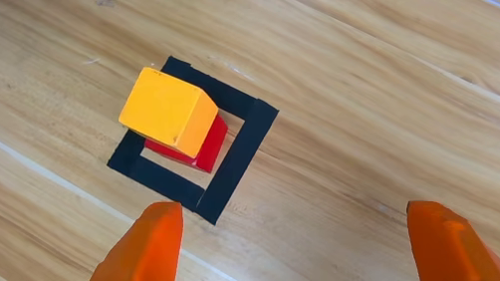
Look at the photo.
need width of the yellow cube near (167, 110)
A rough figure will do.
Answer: 0.05 m.
